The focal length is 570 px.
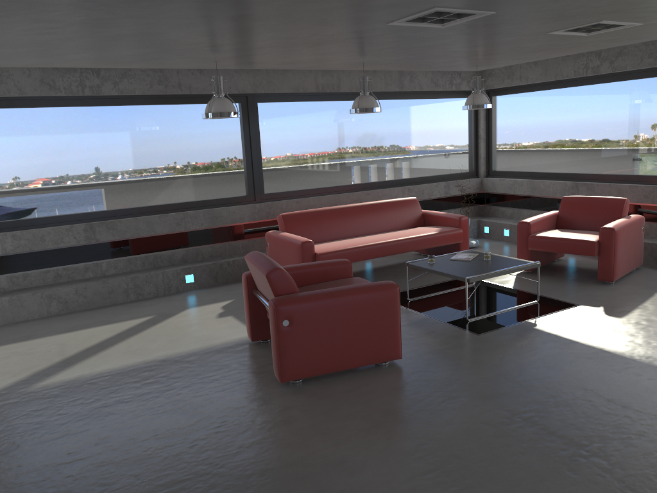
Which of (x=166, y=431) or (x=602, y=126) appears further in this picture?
(x=602, y=126)

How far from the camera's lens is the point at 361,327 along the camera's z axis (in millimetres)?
4386

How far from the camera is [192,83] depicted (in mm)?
7253

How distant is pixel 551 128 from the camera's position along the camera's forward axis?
8814 millimetres

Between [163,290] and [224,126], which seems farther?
[224,126]

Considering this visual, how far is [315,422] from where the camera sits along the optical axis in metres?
3.72

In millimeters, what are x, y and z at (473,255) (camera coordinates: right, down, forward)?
(1612, 104, 6340)

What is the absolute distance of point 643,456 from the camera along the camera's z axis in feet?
10.3

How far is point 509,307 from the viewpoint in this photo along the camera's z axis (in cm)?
585

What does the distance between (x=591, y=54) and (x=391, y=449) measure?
6.76m

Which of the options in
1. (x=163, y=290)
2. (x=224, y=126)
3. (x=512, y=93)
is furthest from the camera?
(x=512, y=93)

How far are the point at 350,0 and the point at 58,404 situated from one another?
11.5ft

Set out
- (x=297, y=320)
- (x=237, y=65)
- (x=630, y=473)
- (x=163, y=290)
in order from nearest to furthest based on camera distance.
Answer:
(x=630, y=473) < (x=297, y=320) < (x=237, y=65) < (x=163, y=290)

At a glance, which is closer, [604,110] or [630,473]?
[630,473]

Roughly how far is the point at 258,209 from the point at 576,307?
4.27 m

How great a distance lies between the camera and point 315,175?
8494 millimetres

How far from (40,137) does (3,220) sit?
3.45 ft

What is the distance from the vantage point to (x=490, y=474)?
305cm

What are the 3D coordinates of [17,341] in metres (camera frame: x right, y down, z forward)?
(-3.09, 0.95, 5.66)

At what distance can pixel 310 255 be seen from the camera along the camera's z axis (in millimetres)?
6590

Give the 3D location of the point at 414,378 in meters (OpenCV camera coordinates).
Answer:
(0.65, 1.00, 4.30)

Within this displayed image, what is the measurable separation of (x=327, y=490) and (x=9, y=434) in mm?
2271

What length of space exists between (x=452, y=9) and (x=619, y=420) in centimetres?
290
